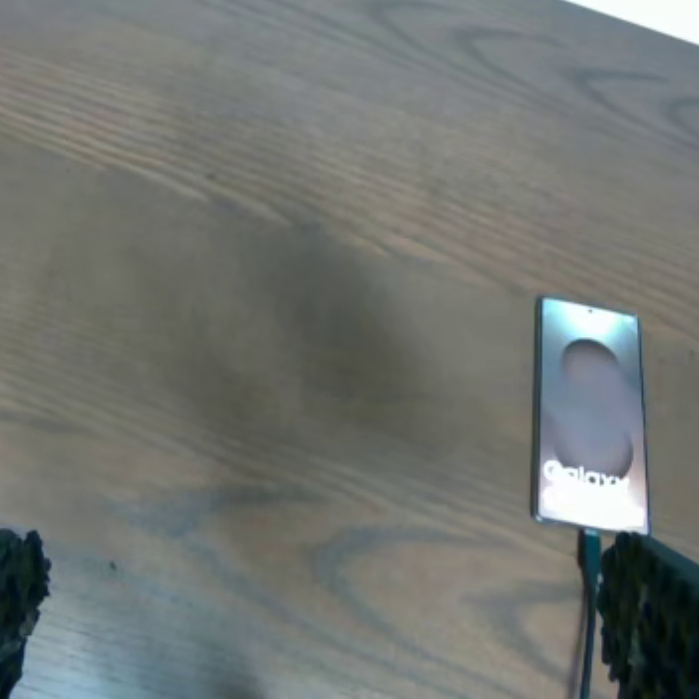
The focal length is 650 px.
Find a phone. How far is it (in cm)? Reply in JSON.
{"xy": [590, 493], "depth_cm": 41.6}
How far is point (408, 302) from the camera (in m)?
0.45
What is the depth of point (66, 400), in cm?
38.7
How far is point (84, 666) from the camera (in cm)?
33.5
